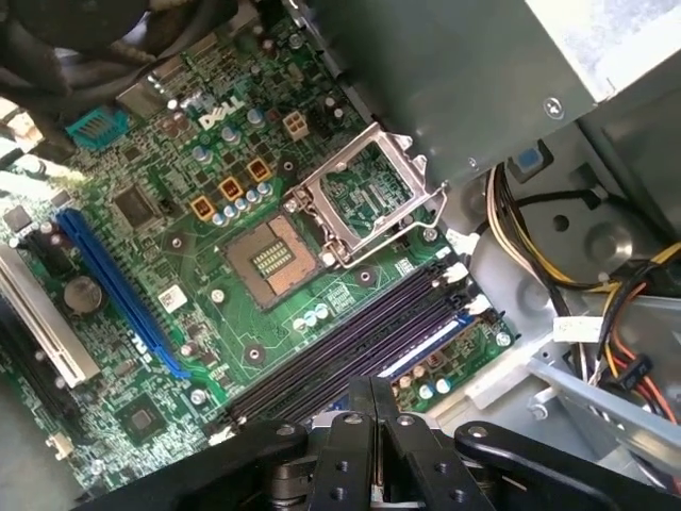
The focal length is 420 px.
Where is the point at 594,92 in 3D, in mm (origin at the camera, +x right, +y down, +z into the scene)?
(58, -38, 95)

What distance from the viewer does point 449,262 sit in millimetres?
218

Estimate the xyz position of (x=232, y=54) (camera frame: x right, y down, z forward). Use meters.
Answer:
(-0.061, -0.115, 0.235)

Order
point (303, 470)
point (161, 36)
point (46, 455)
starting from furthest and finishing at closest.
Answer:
point (46, 455) > point (161, 36) > point (303, 470)

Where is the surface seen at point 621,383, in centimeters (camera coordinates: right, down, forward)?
(14.3, 6.3, 21.2)

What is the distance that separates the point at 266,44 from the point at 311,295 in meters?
0.138

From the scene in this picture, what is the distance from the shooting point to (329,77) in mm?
236

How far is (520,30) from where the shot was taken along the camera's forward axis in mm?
103

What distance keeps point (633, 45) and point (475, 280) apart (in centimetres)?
16.5

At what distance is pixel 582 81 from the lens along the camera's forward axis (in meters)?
0.096

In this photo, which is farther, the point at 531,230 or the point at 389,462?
the point at 531,230

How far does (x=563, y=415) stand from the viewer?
0.824 ft

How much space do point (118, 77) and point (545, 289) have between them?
24.2 cm

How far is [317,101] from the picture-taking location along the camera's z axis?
23.6cm

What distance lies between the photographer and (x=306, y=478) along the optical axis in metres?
0.105

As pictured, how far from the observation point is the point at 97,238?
0.232m

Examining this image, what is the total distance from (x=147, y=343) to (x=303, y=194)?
116mm

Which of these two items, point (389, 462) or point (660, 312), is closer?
point (389, 462)

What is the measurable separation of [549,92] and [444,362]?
158 millimetres

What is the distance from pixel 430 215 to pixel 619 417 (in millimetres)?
129

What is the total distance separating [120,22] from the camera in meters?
0.153

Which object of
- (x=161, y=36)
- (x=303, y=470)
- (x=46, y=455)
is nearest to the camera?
(x=303, y=470)

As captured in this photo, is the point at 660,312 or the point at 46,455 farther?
the point at 46,455
